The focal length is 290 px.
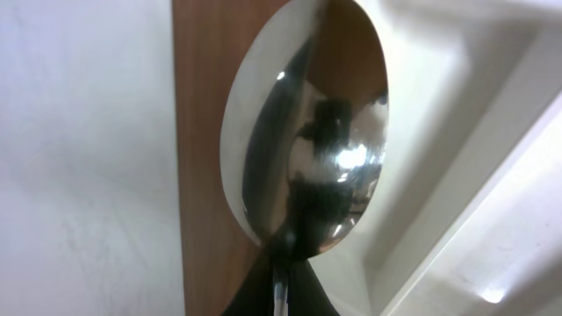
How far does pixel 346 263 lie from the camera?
0.28 meters

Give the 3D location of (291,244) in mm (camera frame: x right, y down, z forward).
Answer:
(4, 25, 83)

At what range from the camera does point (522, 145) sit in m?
0.14

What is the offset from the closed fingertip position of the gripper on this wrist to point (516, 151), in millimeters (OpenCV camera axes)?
(123, -38, 51)

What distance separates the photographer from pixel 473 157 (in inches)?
7.14

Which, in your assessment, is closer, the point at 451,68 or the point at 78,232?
the point at 451,68

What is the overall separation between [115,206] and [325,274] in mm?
251

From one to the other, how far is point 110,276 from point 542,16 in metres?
0.49

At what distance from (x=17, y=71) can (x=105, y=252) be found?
0.783 ft

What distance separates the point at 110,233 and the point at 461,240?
0.37 meters

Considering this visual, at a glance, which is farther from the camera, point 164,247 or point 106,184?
point 164,247

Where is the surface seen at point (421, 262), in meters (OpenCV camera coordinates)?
(0.106, 0.078, 0.209)

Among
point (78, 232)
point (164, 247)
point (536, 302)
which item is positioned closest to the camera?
point (536, 302)

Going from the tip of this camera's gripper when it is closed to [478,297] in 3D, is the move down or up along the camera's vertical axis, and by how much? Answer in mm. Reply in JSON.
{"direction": "down", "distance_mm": 80}

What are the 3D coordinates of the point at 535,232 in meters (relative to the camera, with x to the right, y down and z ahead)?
(0.171, 0.050, 0.188)

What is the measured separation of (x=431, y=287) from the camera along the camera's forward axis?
251 mm

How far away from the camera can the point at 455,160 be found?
0.19 meters

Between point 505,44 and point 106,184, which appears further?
point 106,184

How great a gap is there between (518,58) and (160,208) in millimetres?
407

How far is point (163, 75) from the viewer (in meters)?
0.30

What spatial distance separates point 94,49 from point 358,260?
0.30 meters

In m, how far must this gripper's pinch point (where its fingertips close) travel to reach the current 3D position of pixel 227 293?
0.45

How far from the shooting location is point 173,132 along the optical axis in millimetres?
353

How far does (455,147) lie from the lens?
7.53 inches

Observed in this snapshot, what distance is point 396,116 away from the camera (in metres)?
0.20

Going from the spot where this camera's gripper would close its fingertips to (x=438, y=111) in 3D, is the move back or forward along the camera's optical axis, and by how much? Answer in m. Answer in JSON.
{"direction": "forward", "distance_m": 0.092}

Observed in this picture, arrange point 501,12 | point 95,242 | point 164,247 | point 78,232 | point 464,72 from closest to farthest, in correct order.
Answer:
point 501,12, point 464,72, point 78,232, point 95,242, point 164,247
